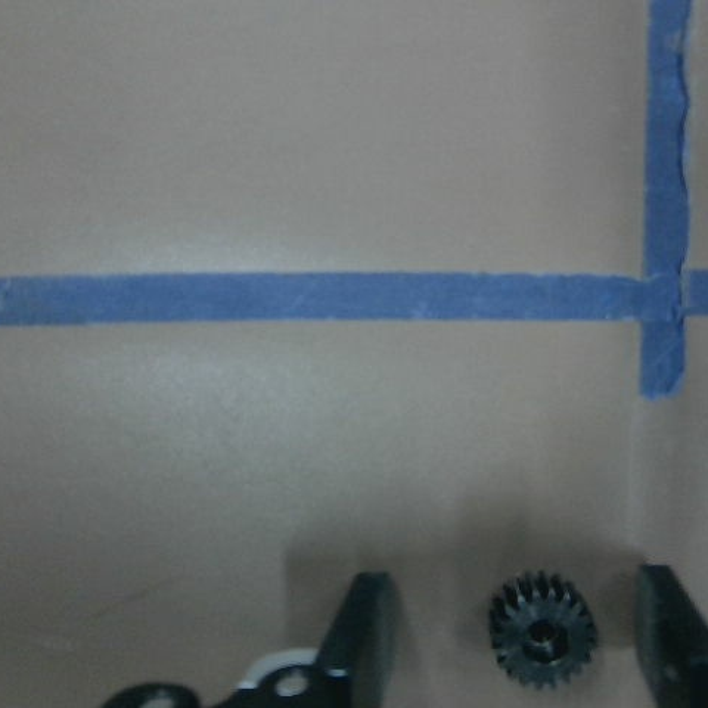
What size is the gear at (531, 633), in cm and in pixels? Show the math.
Actual size ≈ 2.2 cm
Opposite edges: (495, 650), (588, 608)
Size in the image = √((588 − 495)² + (650 − 608)²) = 102 px
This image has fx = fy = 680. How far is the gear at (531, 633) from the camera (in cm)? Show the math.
Depth = focal length × actual size ÷ size in the image = 680 × 2.2 ÷ 102 = 14.7 cm
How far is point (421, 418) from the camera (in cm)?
14.7
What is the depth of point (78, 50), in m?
0.138
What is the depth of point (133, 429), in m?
0.144
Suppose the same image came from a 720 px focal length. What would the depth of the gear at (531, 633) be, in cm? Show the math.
Depth = focal length × actual size ÷ size in the image = 720 × 2.2 ÷ 102 = 15.5 cm
